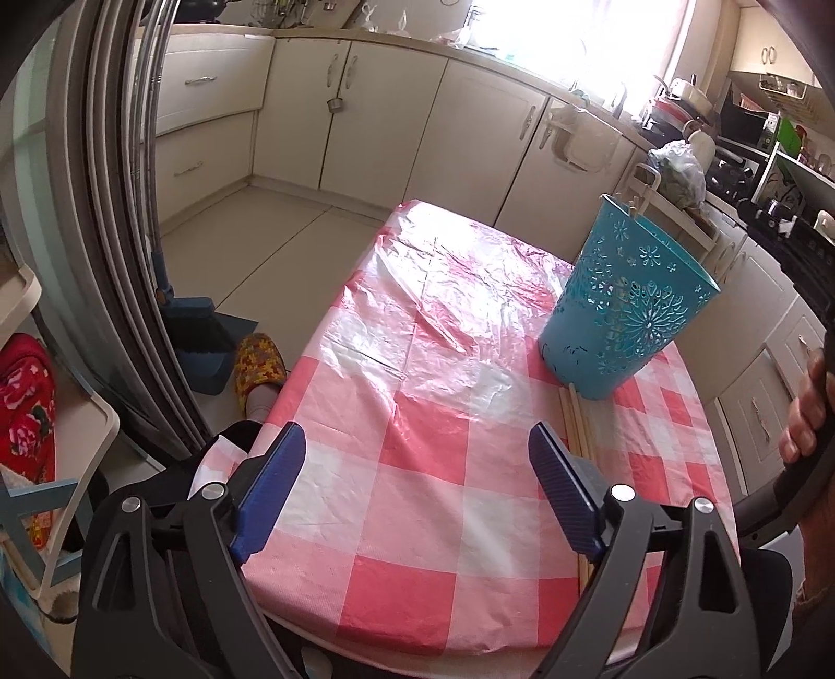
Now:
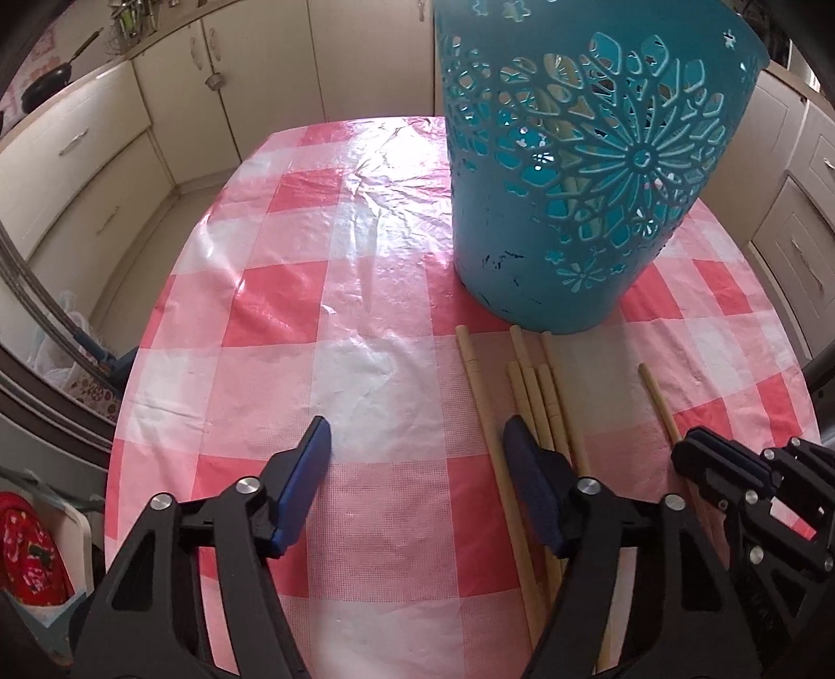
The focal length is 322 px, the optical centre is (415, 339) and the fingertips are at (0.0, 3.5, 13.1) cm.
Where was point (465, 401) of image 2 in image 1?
[543, 411]
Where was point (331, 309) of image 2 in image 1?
[479, 343]
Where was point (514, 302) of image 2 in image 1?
[571, 373]
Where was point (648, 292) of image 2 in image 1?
[629, 393]
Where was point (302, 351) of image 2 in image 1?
[465, 358]
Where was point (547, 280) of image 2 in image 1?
[592, 365]
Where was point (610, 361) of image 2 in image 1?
[605, 418]
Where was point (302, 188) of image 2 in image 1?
[451, 261]
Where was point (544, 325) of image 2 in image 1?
[579, 389]
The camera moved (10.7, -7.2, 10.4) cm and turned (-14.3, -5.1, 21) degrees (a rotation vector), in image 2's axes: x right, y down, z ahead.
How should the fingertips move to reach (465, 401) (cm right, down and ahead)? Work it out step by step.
Same point in image 1: (543, 411)
Lens distortion: small
With the camera's turn undone = (543, 411) rotated by (14.3, 5.1, -21) degrees = (580, 275)
Parallax in y = 275 - 401 = -126 px
Pixels from centre = 275 - 339 = -64 px
Depth = (focal length * move down - pixels from centre * move ahead) / parallax = (322 * (-7.2) - (-64) * 10.4) / (-126) = (-2318.4 - (-665.6)) / (-126) = -1652.8 / (-126) = 13.1 cm
Right of the camera = (x - centre x) * depth / focal length = (465 - 415) * 13.1 / 322 = 2.0 cm
Down from the camera = (y - centre y) * depth / focal length = (401 - 339) * 13.1 / 322 = 2.5 cm
Offset = (right, down, depth) - fingertips = (2.0, 2.5, 13.1) - (0.0, 3.5, 13.1) = (2.0, -1.0, 0.0) cm
Is that point where the fingertips would close? maybe
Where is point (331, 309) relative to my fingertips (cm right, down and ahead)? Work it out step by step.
Same point in image 1: (479, 343)
Lens distortion: small
With the camera's turn undone = (479, 343) rotated by (14.3, 5.1, -21) degrees = (494, 232)
Parallax in x = 494 - 331 = 163 px
Pixels from centre = 494 - 415 = 79 px
Depth = (focal length * move right - pixels from centre * move ahead) / parallax = (322 * 10.7 - 79 * 10.4) / 163 = (3445.4 - 821.6) / 163 = 2623.8 / 163 = 16.1 cm
Right of the camera = (x - centre x) * depth / focal length = (331 - 415) * 16.1 / 322 = -4.2 cm
Down from the camera = (y - centre y) * depth / focal length = (309 - 339) * 16.1 / 322 = -1.5 cm
Offset = (right, down, depth) - fingertips = (-4.2, -1.5, 16.1) - (0.0, 3.5, 13.1) = (-4.2, -5.0, 3.0) cm
Is that point where the fingertips would close? no
